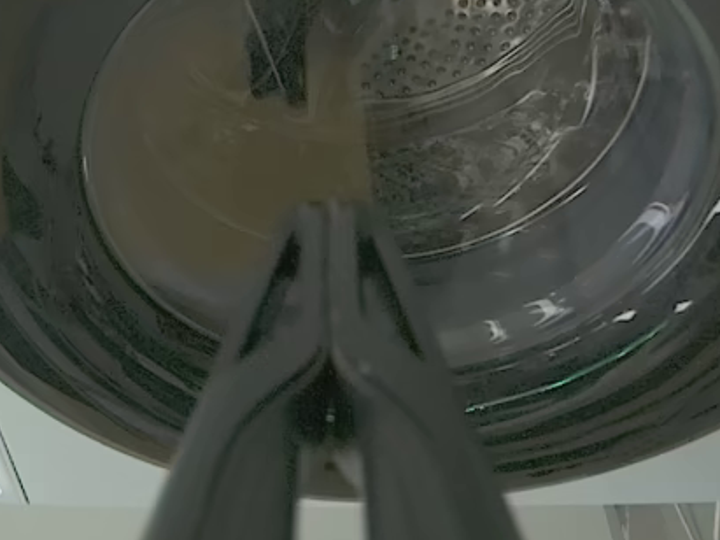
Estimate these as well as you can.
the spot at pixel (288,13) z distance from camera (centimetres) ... 37.8
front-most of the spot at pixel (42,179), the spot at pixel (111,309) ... spot at pixel (42,179)
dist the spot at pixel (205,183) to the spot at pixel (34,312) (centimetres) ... 10.8
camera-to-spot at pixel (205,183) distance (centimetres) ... 44.0
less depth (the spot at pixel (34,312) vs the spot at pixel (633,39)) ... spot at pixel (633,39)
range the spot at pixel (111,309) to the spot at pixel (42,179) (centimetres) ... 9.6
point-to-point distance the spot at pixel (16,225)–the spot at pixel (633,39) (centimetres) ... 29.0
